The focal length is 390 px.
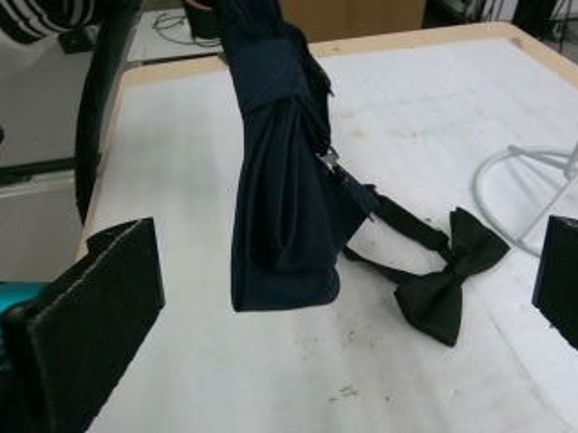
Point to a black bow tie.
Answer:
(447,278)

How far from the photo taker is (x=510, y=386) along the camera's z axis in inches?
8.28

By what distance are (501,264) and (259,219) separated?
21.0 centimetres

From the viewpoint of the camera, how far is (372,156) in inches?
14.24

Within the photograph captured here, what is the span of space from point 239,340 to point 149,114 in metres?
0.303

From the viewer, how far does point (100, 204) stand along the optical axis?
0.343m

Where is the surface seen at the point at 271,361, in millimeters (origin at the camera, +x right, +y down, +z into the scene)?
(-10, 86, 232)

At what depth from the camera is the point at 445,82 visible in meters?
0.450

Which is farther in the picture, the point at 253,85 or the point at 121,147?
the point at 121,147

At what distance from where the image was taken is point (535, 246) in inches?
10.67

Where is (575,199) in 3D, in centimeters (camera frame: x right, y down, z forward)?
(23.1, -1.4, 30.5)

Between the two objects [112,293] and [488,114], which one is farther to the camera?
[488,114]

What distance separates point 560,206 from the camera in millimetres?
301

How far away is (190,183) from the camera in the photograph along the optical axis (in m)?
0.353

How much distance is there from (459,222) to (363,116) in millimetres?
182

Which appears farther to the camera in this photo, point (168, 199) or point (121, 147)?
point (121, 147)

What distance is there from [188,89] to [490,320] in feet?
1.338

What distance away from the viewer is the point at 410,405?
20.8 cm

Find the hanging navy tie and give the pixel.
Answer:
[284, 181]
